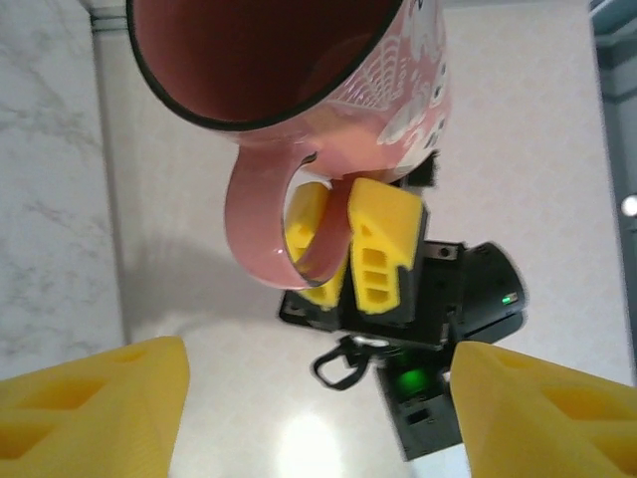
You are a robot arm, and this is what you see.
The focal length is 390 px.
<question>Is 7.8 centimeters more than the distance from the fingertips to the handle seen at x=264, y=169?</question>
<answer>yes</answer>
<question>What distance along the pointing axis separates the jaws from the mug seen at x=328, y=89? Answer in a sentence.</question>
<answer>The forward offset of the mug seen at x=328, y=89 from the gripper's fingertips along the approach axis is 2.8 centimeters.</answer>
